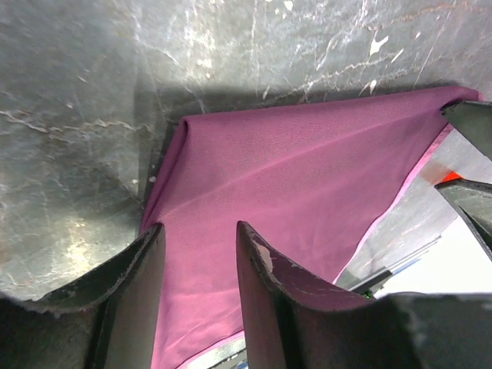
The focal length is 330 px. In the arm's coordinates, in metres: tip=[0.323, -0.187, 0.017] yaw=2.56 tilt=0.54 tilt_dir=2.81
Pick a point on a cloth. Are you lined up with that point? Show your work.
Cloth: pixel (297, 169)
Spot straight below the gripper: (189, 216)
Error right in the image ≈ 0.068 m
Error up in the image ≈ -0.002 m
Image right, in the arm's axes = (cos(yaw), sin(yaw)) = (cos(2.56), sin(2.56)) = (-0.836, 0.549)
Image up, in the arm's axes = (-sin(yaw), cos(yaw)) = (-0.549, -0.836)
Move = error right × image right + error up × image up = 0.068 × (-0.836, 0.549) + (-0.002) × (-0.549, -0.836) = (-0.056, 0.039) m
New position = tip + move = (0.323, -0.187) + (-0.056, 0.039) = (0.267, -0.148) m
Length of the move = √((-0.056)² + 0.039²) = 0.068 m
Lined up (within 0.02 m)? 0.068 ≥ 0.02, so no
